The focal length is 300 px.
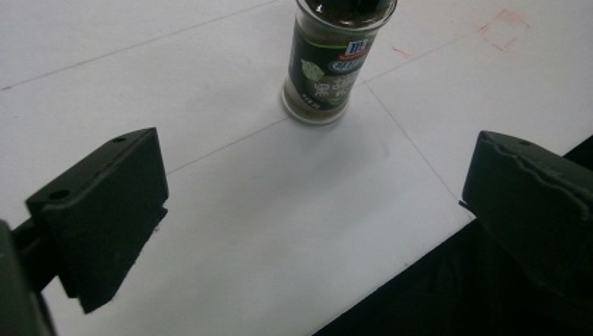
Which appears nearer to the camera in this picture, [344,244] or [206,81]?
[344,244]

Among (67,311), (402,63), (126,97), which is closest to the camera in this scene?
(67,311)

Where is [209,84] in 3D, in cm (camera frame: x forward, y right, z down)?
(19.0, -5.5, -5.2)

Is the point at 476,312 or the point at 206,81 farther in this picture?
the point at 206,81

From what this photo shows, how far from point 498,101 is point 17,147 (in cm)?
29.5

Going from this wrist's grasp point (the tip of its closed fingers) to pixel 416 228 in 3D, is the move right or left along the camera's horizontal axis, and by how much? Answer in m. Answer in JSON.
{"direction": "right", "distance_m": 0.061}

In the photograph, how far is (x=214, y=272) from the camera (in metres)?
0.147

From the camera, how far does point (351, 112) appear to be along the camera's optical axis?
193 mm

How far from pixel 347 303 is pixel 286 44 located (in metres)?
0.167

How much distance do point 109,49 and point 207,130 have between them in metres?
0.088

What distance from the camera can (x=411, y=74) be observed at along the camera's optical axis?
211 millimetres

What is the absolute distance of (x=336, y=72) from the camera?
14.1cm

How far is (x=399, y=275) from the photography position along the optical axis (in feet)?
0.512

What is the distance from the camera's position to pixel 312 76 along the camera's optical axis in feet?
0.480

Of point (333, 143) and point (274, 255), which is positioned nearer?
point (274, 255)

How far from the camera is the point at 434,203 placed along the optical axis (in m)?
0.174

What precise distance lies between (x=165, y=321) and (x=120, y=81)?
13.9 cm

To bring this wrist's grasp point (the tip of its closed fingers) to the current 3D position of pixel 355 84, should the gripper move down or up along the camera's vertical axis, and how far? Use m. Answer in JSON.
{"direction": "up", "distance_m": 0.051}

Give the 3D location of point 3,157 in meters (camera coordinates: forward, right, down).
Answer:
(0.157, -0.153, -0.006)

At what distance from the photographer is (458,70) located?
21.7cm

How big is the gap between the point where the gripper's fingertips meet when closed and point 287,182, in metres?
0.064

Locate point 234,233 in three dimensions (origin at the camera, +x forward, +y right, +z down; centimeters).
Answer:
(15.5, -3.2, 3.3)

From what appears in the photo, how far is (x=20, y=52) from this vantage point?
18.5cm

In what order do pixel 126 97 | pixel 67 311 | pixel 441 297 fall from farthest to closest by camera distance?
pixel 126 97 > pixel 441 297 > pixel 67 311

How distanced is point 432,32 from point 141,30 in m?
0.209

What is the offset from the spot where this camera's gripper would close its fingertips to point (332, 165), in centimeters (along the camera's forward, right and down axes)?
(6.9, 1.6, 0.3)
